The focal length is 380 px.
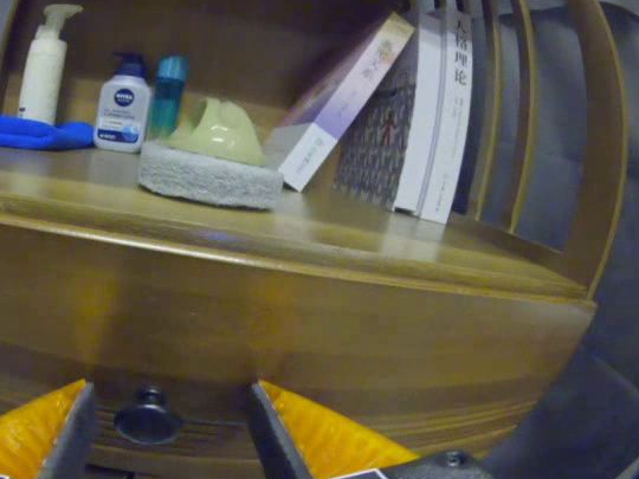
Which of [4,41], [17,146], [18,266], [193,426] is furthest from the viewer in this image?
[4,41]

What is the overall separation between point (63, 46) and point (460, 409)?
52.7 centimetres

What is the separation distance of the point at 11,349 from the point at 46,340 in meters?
0.019

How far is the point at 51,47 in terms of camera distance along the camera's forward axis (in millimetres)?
292

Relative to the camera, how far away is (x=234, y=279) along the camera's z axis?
125 mm

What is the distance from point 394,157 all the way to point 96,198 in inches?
11.99

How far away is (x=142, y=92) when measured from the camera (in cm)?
37.5

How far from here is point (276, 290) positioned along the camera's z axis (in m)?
0.131

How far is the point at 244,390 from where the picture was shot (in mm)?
141

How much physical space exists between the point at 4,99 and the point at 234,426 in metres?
0.512

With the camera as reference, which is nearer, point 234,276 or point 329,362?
point 234,276

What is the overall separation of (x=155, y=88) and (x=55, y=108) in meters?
0.123

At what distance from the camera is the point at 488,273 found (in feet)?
0.573

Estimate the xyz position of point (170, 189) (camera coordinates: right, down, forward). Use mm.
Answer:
(-66, -26, 160)

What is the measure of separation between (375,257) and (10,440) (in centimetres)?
14.6

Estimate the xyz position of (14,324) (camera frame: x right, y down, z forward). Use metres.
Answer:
(-0.108, 0.038, 0.103)

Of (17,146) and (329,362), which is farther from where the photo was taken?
(17,146)

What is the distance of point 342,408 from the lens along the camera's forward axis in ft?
0.531

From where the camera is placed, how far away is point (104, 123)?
369 mm

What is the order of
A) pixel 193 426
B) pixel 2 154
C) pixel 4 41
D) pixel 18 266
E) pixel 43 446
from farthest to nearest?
pixel 4 41 > pixel 2 154 > pixel 193 426 > pixel 18 266 > pixel 43 446

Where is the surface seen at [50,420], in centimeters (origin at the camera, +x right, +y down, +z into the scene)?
(-8.0, 7.1, 8.7)

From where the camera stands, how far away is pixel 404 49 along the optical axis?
1.192ft

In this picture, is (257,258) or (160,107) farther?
(160,107)
